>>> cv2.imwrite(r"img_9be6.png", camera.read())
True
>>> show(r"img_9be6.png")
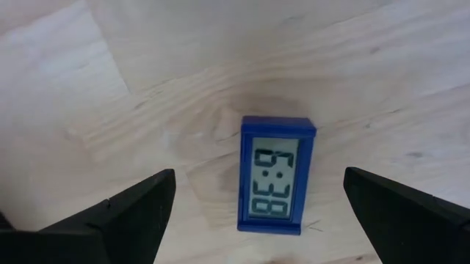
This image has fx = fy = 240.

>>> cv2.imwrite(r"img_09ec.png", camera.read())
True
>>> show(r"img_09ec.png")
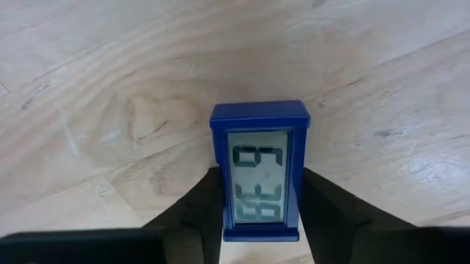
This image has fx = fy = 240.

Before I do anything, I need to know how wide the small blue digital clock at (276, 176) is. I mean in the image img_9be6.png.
about 1.4 in
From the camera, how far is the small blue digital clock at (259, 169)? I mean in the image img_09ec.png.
about 3.7 in
